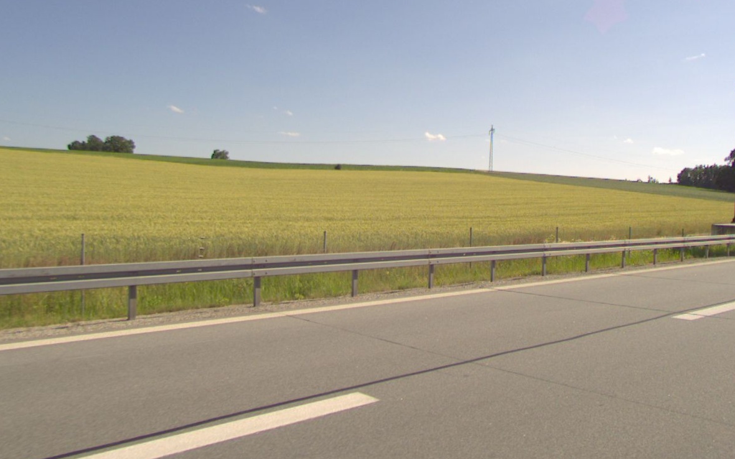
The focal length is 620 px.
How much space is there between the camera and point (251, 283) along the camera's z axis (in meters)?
11.8

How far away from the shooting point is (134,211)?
125 feet

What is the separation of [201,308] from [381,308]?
10.3 ft

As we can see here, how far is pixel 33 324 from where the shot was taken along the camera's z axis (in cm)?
920

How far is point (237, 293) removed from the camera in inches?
463

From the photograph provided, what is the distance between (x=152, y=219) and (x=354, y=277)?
21542mm

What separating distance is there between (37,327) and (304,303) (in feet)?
12.6

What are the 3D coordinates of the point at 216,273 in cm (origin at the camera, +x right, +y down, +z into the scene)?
(-229, 65, 951)

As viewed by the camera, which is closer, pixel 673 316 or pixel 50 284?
pixel 50 284

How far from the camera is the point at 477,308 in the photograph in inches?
382

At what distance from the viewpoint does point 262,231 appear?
30.2m

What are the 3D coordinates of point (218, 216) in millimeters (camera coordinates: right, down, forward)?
(-8775, -748, 36779)

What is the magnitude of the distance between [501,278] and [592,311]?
19.0 feet

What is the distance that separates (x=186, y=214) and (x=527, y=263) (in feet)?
79.4

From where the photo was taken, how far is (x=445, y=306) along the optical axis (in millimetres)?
9856

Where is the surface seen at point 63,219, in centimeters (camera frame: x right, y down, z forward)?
(-1474, -50, 3048)

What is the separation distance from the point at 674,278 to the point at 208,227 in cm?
2166

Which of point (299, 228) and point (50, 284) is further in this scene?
point (299, 228)

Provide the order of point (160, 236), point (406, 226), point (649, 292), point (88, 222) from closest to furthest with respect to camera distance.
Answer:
point (649, 292)
point (160, 236)
point (88, 222)
point (406, 226)

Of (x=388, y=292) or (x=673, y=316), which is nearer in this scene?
(x=673, y=316)

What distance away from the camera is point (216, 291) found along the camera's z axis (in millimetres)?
11491

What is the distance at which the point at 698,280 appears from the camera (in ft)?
44.4

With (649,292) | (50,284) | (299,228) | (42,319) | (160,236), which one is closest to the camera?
(50,284)
